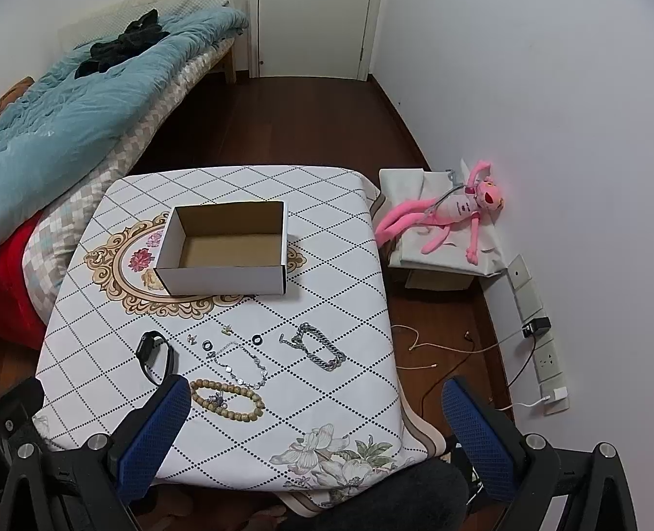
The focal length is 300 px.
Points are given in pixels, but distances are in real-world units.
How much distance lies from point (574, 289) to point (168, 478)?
2.740 feet

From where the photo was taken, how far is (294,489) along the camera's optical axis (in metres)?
0.277

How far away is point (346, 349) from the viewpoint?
38.3cm

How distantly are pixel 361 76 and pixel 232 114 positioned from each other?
3.763 feet

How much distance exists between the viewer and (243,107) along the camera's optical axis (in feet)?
5.409

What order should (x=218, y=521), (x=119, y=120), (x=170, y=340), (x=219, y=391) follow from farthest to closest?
1. (x=119, y=120)
2. (x=218, y=521)
3. (x=170, y=340)
4. (x=219, y=391)

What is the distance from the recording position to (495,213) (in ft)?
2.683

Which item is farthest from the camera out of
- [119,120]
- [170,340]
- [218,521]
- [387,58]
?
[387,58]

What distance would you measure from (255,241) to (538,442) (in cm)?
45.6

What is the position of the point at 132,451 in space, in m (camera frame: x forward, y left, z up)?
(0.057, 0.053, -0.050)

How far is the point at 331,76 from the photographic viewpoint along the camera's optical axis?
2070mm

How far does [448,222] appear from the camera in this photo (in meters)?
0.890

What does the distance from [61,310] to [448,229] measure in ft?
3.324

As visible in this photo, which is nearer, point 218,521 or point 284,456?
point 284,456

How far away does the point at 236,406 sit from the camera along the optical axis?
1.063ft

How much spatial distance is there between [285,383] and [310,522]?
224 millimetres

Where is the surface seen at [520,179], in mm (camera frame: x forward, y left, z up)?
(693, -542, 254)

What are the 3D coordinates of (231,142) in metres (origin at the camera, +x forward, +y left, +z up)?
(1.390, 0.479, 0.635)

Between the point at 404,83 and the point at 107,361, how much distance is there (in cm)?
179.3

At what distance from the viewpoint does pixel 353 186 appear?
57.3 cm

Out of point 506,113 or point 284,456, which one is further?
point 506,113

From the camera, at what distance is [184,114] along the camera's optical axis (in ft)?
5.170

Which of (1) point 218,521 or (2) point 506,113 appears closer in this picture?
(1) point 218,521
